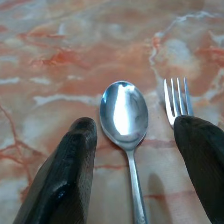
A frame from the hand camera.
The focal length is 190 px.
how far behind the spot at pixel column 180, row 124, depth-wise, is the fork at column 177, row 100? No need to be exact. Tell me briefly.

By about 0.08m.

how far behind the spot at pixel column 208, row 137, depth-wise, is the spot at pixel column 157, row 136? No need to be exact. Tell me briefly.

By about 0.09m.

how far behind the spot at pixel column 218, row 64, depth-wise, is the spot at pixel column 95, row 19? No need to be exact. Tell me briefly.

By about 0.07m.

how far behind the spot at pixel column 107, row 117, depth-wise, is the spot at pixel column 60, row 87? No need to be exact. Tell me briefly.

By about 0.04m.

Please report the distance between the lens and the spoon at column 124, row 116. No need to be exact. Tell me briefly.

About 0.15m.

